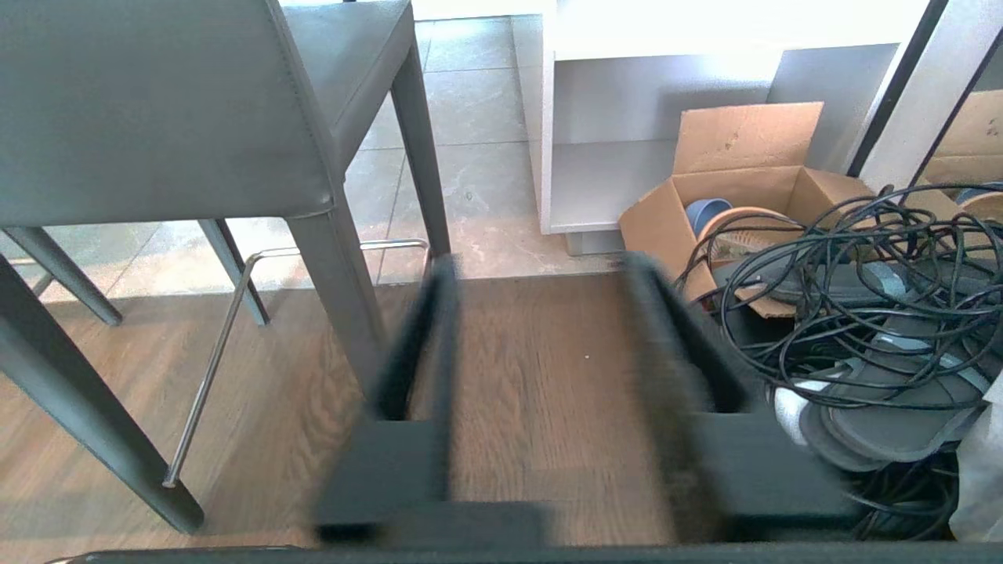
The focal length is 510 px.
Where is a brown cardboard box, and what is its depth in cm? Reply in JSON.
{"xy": [743, 142], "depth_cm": 90.5}
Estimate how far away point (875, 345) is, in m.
0.53
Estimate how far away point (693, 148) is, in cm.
90.9
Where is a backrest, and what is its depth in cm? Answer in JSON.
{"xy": [158, 120], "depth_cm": 32.7}
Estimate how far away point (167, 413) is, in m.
0.89
